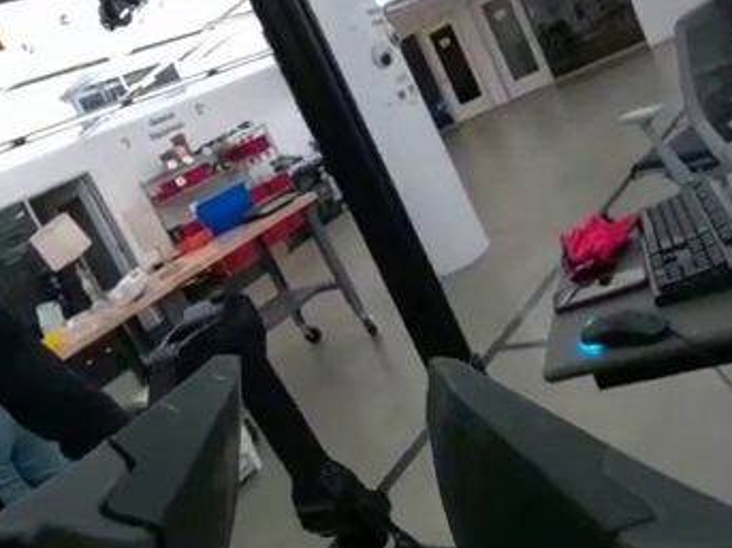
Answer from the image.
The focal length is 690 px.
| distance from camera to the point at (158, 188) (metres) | 4.94 |
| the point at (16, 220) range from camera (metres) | 4.51 |
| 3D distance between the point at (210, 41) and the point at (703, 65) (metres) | 3.54 |
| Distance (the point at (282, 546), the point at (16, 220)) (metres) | 3.23 |
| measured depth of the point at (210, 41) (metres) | 5.19 |
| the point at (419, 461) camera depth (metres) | 2.72 |
